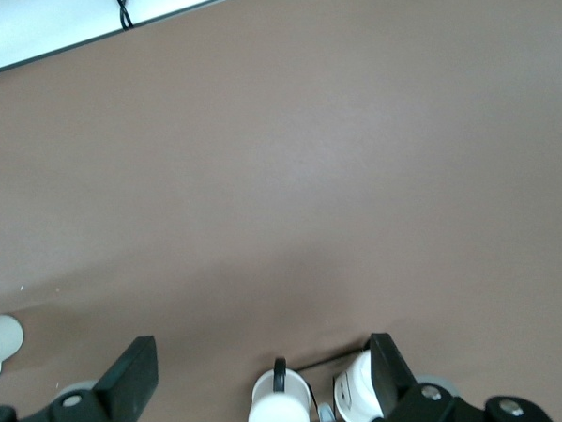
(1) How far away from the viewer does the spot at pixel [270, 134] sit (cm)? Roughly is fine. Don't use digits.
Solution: sixty-three centimetres
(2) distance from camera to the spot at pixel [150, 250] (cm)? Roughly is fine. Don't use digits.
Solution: sixty-four centimetres
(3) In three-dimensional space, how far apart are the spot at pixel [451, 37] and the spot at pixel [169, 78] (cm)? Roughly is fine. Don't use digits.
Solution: fifty centimetres
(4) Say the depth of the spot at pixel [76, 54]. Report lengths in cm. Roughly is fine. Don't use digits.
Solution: sixty-three centimetres
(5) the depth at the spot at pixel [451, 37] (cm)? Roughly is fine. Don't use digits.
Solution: sixty-two centimetres
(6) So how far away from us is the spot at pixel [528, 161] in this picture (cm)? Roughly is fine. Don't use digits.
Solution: sixty-three centimetres
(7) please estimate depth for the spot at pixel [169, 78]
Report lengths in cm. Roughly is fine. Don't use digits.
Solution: sixty-three centimetres
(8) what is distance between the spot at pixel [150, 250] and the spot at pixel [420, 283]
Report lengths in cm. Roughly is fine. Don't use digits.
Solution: forty-eight centimetres
